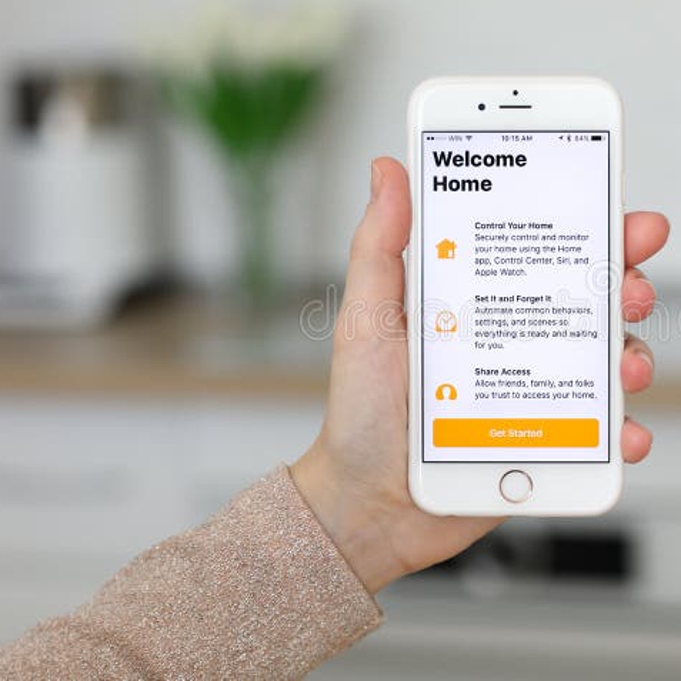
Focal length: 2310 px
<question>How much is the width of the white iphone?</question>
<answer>To fit around the white iphone, the fingers should spread 0.07 m.</answer>
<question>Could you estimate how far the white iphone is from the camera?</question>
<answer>Relative to the camera, the white iphone sits at a depth of 0.73 m.</answer>
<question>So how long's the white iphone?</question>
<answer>The true length of the white iphone, not its pixel size, is 0.14 m.</answer>
